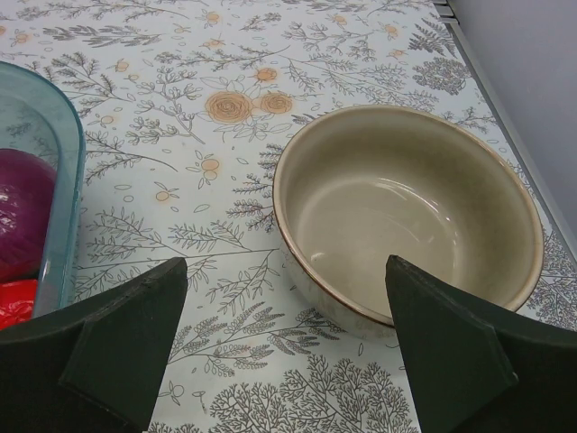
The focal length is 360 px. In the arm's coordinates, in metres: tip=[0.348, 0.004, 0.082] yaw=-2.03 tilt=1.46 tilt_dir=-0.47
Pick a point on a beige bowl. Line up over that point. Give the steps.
Beige bowl: at (406, 212)
Where the gripper would land: (274, 319)
Offset right in the image ≈ 0.084 m
Offset up in the image ≈ 0.068 m
Image right, in the arm's axes = (cos(yaw), sin(yaw)) = (cos(-2.03), sin(-2.03)) = (-0.443, -0.896)
Image up, in the arm's axes = (-sin(yaw), cos(yaw)) = (0.896, -0.443)
Move = offset right · image right + offset up · image up = 0.084 · (-0.443, -0.896) + 0.068 · (0.896, -0.443) = (0.024, -0.105) m
Target = tip + move = (0.348, 0.004) + (0.024, -0.105) = (0.372, -0.101) m
Distance to move = √(0.024² + (-0.105)²) = 0.108 m
Lined up to begin with (within 0.02 m)? 0.108 ≥ 0.02, so no
